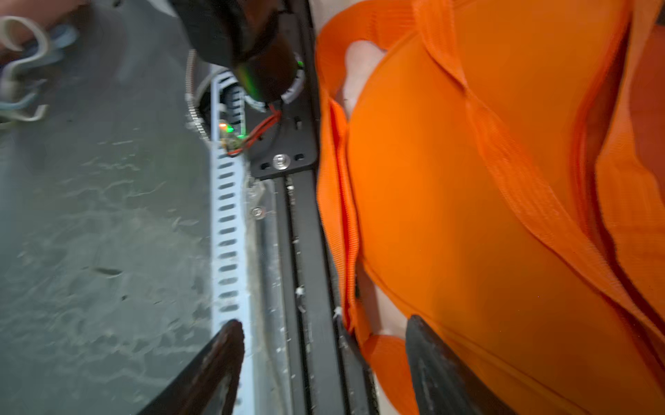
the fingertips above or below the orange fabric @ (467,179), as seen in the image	Below.
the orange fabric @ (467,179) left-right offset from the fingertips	0.104 m right.
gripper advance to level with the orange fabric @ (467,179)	0.097 m.
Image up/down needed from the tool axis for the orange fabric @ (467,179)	Up.
